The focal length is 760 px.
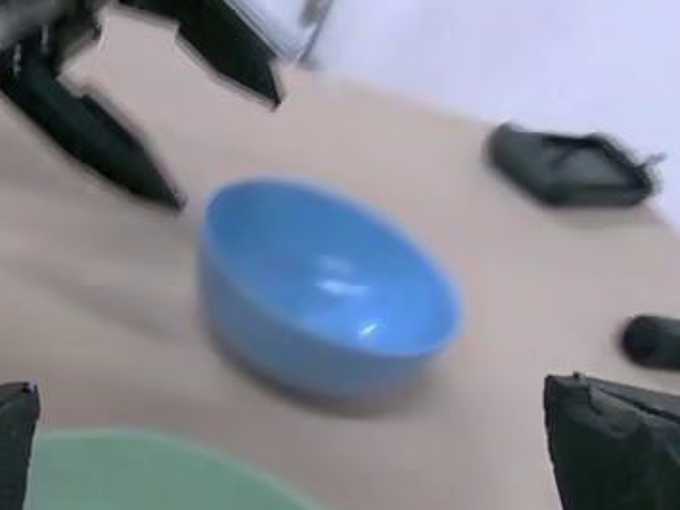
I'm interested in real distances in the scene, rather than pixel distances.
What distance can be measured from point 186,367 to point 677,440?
0.882ft

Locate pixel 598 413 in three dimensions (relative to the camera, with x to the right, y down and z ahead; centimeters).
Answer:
(3.0, 1.9, 9.2)

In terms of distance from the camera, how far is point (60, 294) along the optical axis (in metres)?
0.33

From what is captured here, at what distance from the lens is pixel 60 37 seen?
0.913 ft

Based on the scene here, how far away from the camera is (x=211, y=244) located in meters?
0.31

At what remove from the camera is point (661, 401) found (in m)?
0.09

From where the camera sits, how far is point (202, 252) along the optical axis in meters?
0.32

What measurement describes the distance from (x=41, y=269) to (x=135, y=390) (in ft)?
0.26

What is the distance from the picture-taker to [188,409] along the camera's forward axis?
0.31 m

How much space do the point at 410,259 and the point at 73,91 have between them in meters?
0.20

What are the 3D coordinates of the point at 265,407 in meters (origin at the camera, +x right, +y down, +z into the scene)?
(-0.033, 0.067, 0.328)

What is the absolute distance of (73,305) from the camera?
1.060ft

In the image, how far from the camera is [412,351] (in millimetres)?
326

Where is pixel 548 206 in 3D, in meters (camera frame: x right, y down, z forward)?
(0.182, -0.042, 0.711)

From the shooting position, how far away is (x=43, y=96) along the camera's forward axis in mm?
264
